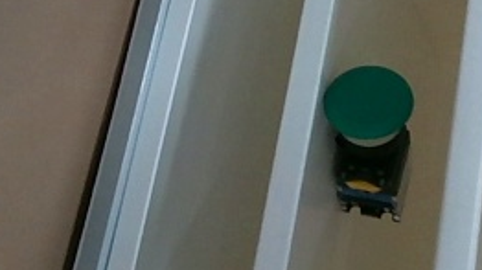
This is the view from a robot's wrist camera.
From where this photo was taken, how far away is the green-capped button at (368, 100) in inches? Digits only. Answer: 11.9
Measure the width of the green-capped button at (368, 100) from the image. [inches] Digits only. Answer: 1.5
